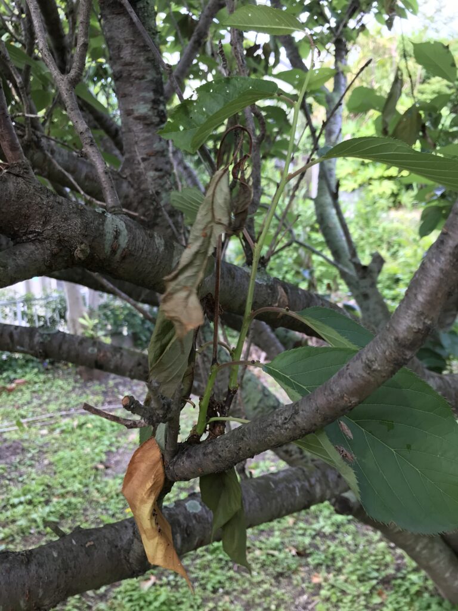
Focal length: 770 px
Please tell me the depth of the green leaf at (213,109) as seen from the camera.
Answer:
23.6in.
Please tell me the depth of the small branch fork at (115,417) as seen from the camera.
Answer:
16.2in.
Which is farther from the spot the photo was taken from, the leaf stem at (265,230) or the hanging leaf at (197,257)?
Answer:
The leaf stem.
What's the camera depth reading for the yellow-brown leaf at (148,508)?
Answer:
18.2in.
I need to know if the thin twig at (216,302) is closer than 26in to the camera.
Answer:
Yes.
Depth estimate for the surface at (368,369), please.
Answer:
14.6in.
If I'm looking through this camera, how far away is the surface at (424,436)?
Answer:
17.4in.
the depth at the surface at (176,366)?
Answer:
17.9in.
